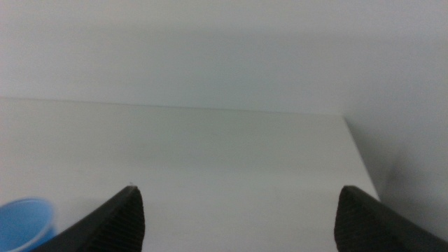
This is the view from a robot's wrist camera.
1. The gripper should point straight at the cup at (25,224). How far must it move in each in-plane direction? Report lengths in metres. Use signs: + is right and up.
(-0.221, -0.146)
2. How much reach is still needed along the approach axis to get level with the cup at (25,224)? Report lengths in metres.
0.184
